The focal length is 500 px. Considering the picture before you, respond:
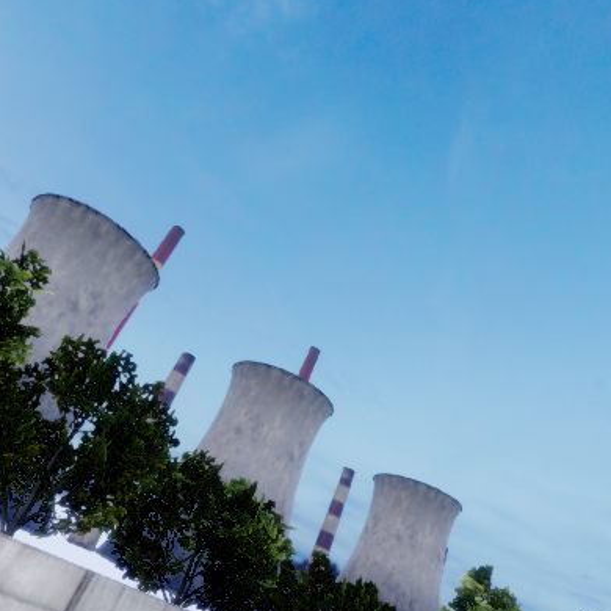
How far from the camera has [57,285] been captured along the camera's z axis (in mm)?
74958

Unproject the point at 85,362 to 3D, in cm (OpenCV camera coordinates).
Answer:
(-744, 199, 1677)

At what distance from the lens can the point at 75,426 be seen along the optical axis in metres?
15.8

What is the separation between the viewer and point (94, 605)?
11.1m

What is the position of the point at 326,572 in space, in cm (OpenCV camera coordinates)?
(90, 1160, 2128)

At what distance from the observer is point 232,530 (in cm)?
1750

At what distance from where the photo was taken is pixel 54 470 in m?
17.5

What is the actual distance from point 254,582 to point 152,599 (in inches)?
345

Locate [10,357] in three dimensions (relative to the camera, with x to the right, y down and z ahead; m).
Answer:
(-8.51, 1.57, 14.29)

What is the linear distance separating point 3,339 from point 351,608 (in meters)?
17.4

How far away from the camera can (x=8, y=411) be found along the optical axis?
523 inches

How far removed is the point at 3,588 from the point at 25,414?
4.69 meters

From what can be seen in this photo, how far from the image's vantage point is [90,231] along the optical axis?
261 ft

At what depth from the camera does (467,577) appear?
26379mm

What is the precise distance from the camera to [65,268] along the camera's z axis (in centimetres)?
7636

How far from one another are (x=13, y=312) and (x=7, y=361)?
2.04 metres
